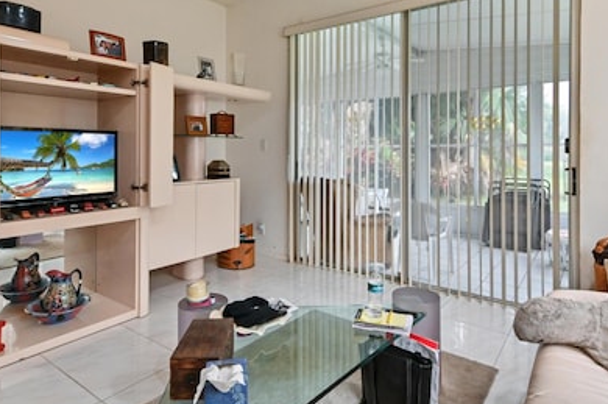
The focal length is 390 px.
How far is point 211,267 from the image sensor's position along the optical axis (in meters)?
3.89

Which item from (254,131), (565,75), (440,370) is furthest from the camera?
(254,131)

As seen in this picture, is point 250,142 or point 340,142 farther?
point 250,142

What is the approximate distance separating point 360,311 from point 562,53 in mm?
2213

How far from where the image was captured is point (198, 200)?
3255mm

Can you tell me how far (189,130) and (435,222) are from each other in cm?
218

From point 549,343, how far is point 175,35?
384 centimetres

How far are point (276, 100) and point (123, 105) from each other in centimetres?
164

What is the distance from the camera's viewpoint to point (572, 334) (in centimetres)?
150

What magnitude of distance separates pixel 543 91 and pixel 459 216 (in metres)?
1.07

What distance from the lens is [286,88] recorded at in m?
3.86

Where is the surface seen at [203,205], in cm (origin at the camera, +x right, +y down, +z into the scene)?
(-85, 0, 330)

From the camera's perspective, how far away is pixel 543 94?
262cm

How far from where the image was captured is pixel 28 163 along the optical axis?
92.2 inches

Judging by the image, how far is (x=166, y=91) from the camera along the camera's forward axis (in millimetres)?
2665

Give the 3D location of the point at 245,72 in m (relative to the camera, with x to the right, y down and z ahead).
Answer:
(-0.65, -1.46, 4.16)

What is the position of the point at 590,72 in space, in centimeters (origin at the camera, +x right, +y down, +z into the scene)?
(183, -84, 241)

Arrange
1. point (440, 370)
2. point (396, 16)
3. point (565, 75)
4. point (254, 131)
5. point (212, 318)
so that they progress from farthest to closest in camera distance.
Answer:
point (254, 131) → point (396, 16) → point (565, 75) → point (440, 370) → point (212, 318)

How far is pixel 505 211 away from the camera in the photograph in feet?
9.21

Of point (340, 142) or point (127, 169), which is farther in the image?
point (340, 142)

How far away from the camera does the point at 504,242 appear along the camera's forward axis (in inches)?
113

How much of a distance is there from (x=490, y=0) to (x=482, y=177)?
1.30 m

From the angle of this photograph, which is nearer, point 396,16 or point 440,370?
point 440,370
